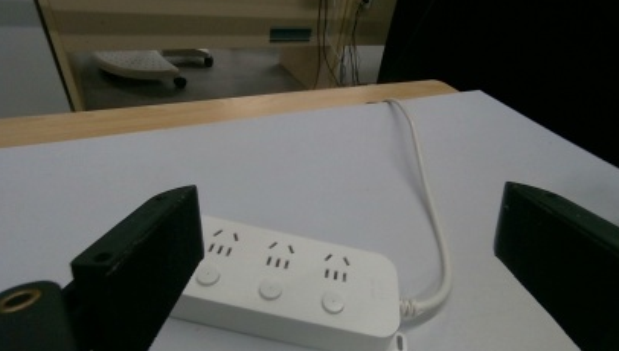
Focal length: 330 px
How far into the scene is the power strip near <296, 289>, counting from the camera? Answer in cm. 22.0 centimetres.
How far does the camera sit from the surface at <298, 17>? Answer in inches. 60.3 inches.
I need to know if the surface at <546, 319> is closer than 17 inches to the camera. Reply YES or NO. YES.
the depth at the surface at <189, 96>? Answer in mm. 1700 millimetres.
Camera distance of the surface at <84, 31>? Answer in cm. 119.0 centimetres.
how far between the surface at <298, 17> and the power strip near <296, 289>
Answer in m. 1.538 metres.
